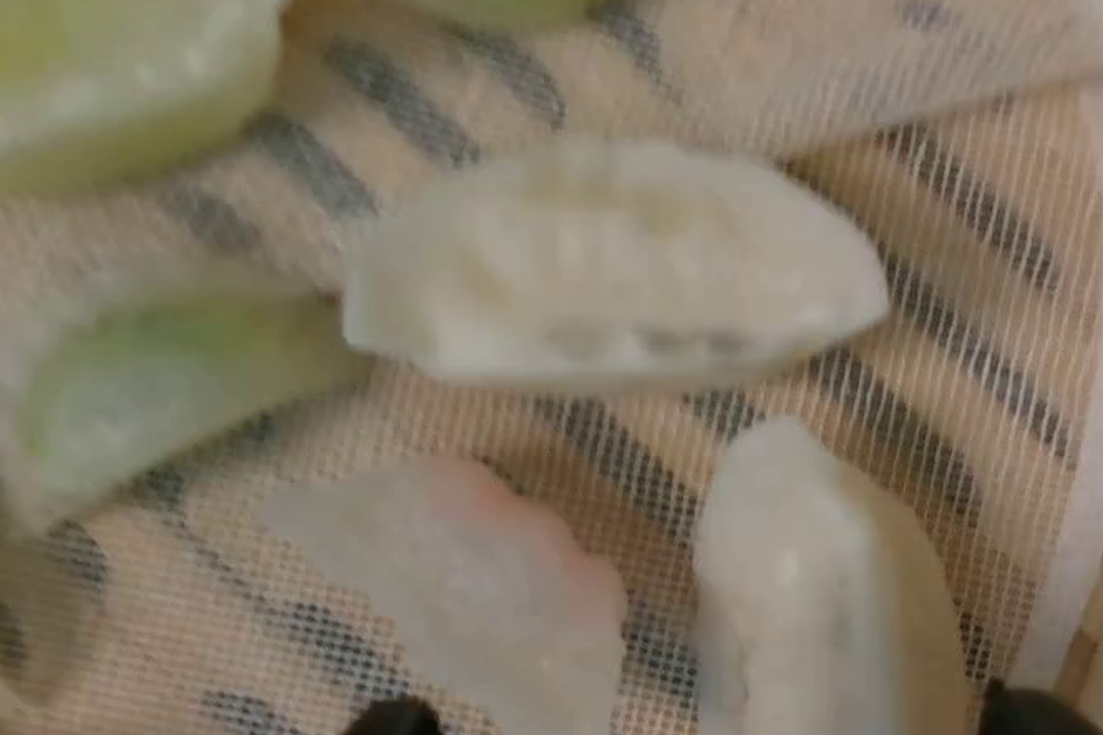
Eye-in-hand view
With respect to the pale cream dumpling at (418, 533), the white dumpling at (602, 267) is positioned to the right in the frame.
Along the image's vertical axis, the white dumpling at (602, 267) is displaced from the pale cream dumpling at (418, 533) in this direction: up.
